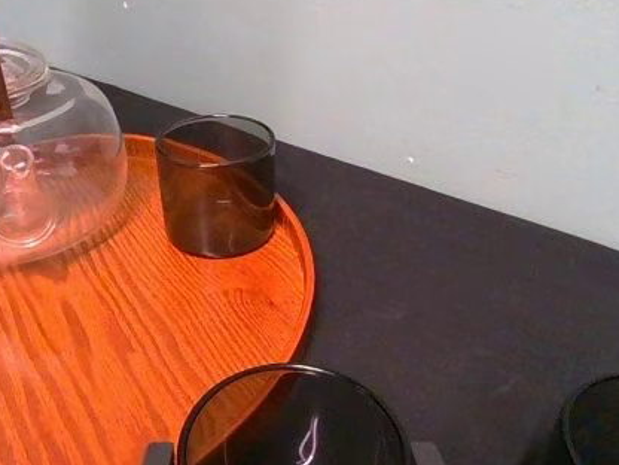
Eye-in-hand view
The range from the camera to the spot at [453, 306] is 30.7 centimeters.
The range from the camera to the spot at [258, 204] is 32.7 centimeters.
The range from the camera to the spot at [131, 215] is 36.8 centimeters.
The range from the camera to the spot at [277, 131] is 49.4 centimeters.
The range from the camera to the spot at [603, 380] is 18.7 centimeters.
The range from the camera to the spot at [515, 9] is 35.1 centimeters.
